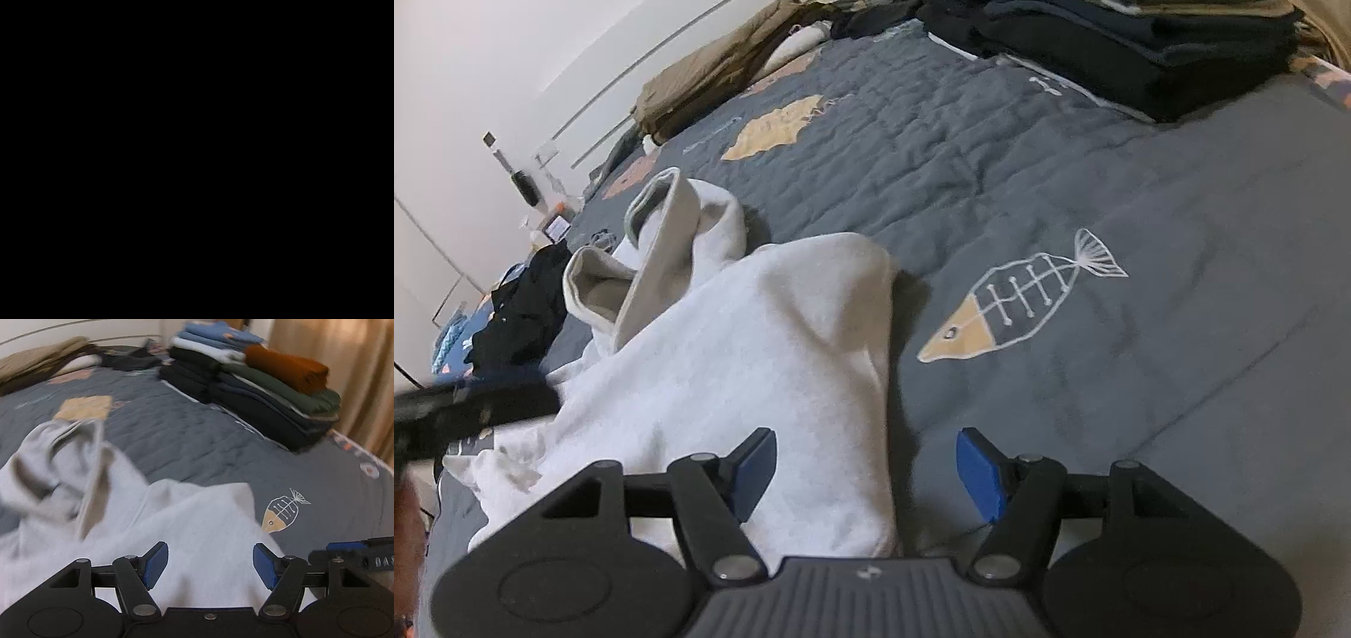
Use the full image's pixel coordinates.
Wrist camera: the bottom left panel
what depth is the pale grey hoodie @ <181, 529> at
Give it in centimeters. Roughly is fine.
24 centimeters
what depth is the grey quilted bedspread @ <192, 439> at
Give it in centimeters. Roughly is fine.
50 centimeters
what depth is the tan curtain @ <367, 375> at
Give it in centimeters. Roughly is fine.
87 centimeters
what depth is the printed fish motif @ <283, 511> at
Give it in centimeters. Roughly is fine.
36 centimeters
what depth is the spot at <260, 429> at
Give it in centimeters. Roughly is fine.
58 centimeters
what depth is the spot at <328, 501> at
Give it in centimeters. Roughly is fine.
39 centimeters
